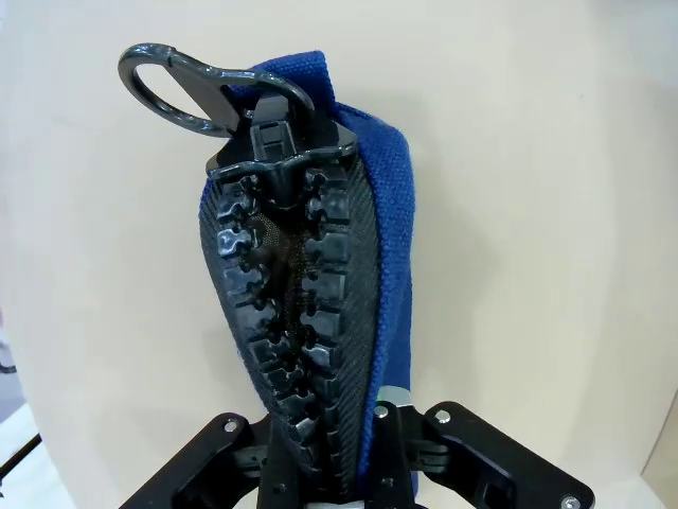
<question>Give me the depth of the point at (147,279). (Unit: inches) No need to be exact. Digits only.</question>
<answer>7</answer>
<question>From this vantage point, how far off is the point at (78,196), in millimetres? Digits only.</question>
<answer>173</answer>
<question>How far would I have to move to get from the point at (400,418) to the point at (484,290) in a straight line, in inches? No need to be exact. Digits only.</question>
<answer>4</answer>
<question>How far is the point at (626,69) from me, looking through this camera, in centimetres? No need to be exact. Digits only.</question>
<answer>15</answer>
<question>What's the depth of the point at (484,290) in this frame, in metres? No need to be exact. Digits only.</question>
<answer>0.18</answer>
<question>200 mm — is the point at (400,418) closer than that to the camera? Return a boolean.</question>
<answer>true</answer>
